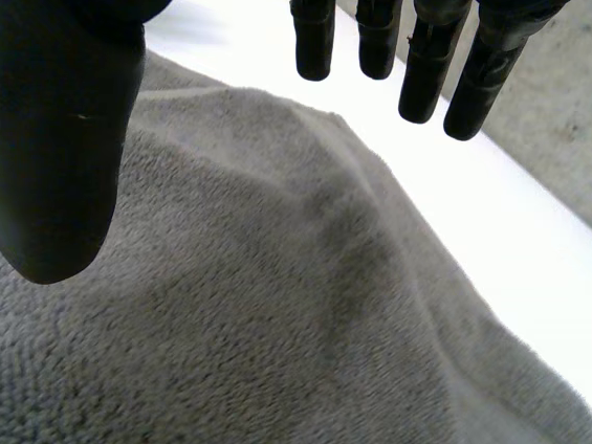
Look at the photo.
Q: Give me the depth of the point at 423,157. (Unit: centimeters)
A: Around 43.4 centimeters.
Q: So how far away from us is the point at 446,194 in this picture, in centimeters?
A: Around 41.1 centimeters.
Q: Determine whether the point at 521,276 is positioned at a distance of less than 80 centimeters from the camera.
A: Yes.
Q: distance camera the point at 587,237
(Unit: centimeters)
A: Around 51.2 centimeters.
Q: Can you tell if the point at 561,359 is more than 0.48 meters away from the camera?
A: No.
